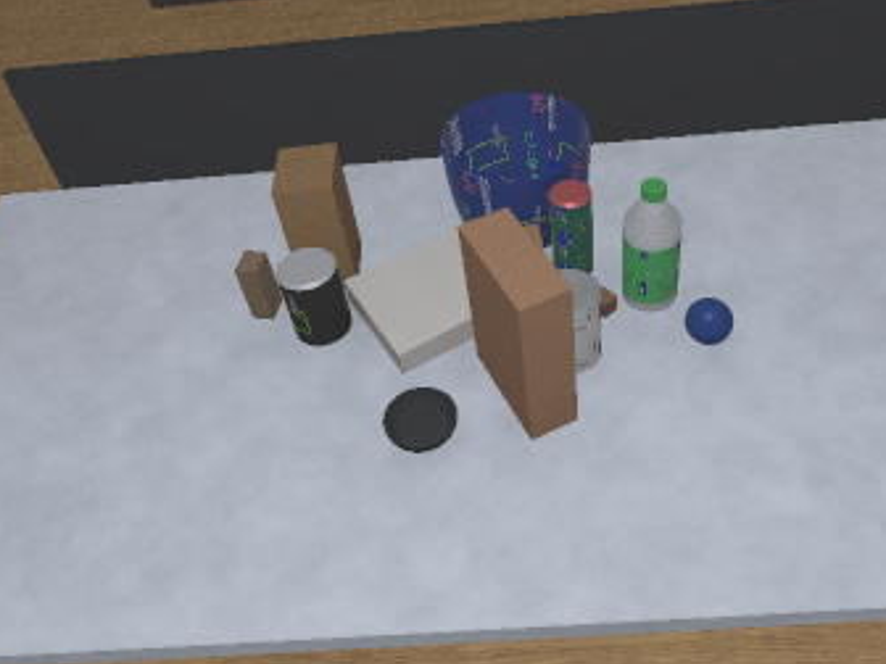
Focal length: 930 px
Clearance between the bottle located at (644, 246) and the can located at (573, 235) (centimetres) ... 4.5
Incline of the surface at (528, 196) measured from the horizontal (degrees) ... 89
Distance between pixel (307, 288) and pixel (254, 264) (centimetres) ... 10.5
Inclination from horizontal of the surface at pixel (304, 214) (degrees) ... 90
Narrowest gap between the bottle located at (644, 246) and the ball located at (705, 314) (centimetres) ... 3.8
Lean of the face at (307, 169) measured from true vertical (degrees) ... 90
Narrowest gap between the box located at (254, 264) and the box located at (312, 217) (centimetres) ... 2.8
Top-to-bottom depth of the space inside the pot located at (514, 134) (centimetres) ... 12.9
